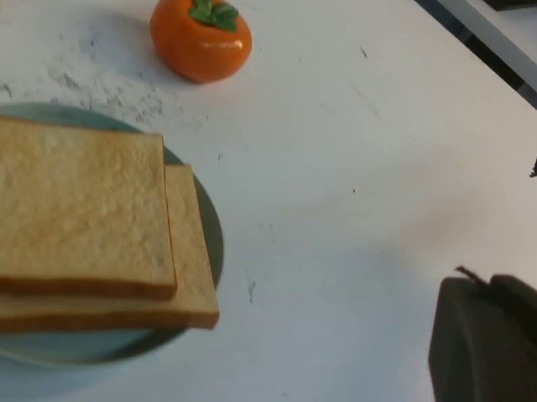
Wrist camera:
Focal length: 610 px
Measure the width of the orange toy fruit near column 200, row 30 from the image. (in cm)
8.4 cm
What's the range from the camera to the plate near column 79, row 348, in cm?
30.2 cm
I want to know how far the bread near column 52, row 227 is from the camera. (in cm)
30.2 cm
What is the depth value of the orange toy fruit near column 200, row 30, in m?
0.484 m
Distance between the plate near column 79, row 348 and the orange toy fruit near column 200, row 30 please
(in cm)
27.3 cm
